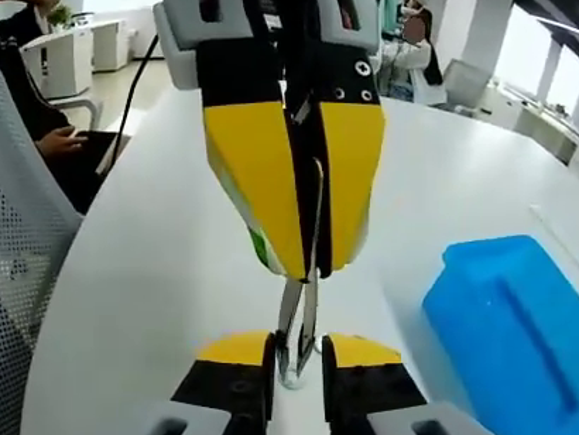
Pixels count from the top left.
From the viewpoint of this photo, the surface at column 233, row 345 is 9.4 centimetres away.
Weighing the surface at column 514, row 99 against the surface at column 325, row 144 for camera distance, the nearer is the surface at column 325, row 144.
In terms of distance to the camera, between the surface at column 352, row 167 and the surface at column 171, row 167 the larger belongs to the surface at column 171, row 167.
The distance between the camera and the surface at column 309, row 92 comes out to 8.2 centimetres.
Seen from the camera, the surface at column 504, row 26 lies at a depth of 276.9 centimetres.
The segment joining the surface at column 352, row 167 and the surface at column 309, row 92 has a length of 2.6 centimetres.
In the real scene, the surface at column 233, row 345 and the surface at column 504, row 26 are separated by 492.8 centimetres, point to point.
